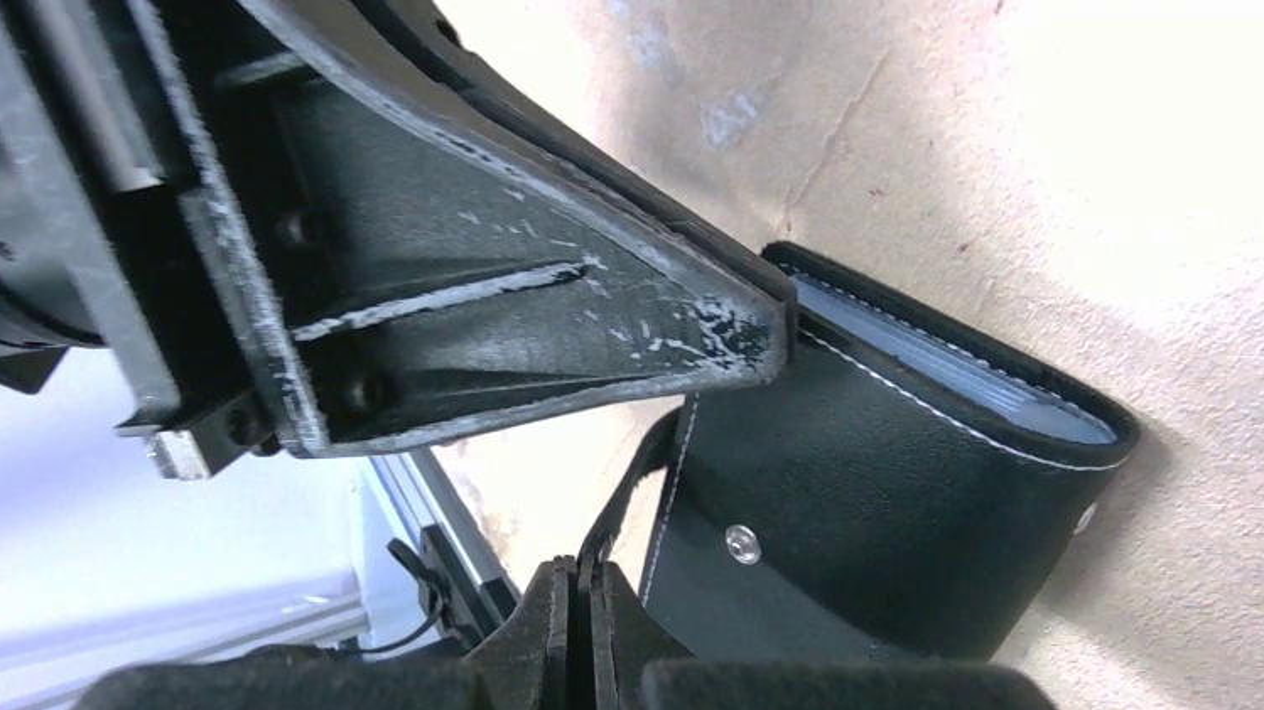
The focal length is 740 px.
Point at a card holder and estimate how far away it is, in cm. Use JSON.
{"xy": [893, 476], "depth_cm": 12.6}
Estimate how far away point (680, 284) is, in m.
0.117
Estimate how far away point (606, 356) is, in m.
0.125
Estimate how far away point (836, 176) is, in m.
0.152
